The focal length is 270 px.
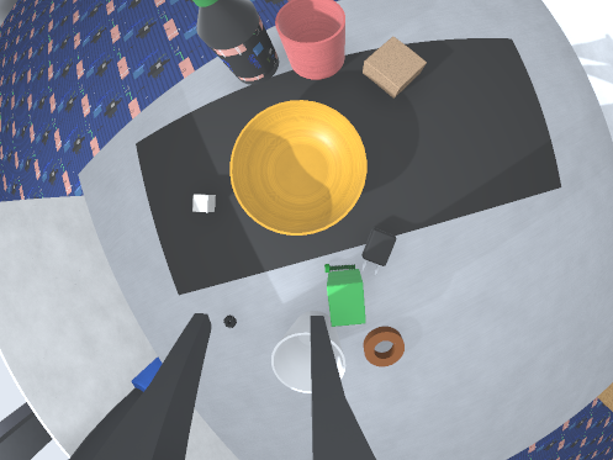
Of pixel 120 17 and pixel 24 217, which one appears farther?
pixel 120 17

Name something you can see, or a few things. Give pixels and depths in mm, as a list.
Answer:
- bolt [333,268]: 369 mm
- block [345,297]: 312 mm
- plug [378,248]: 349 mm
- cup [297,353]: 365 mm
- bowl [297,168]: 365 mm
- gear [230,323]: 401 mm

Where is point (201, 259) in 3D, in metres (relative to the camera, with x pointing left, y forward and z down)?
(0.162, 0.400, 0.044)

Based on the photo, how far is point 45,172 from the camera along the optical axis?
1198 mm

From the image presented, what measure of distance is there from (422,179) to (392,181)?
4.3 cm

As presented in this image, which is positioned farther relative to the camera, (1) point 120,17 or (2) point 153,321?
(1) point 120,17

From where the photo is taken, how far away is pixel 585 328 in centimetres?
32.9

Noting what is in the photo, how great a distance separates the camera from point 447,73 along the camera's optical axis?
1.071ft

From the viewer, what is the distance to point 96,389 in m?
0.347

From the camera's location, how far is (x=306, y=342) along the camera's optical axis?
391 millimetres

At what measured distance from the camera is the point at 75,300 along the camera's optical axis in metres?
0.403

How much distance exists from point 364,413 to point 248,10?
608mm

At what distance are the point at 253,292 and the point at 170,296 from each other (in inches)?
6.06

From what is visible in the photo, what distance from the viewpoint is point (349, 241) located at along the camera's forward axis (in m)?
0.371

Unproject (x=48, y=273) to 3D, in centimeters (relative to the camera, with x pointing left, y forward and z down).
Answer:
(50.7, 36.2, 7.1)

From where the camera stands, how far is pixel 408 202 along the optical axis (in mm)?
356

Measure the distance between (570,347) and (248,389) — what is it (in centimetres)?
66.2
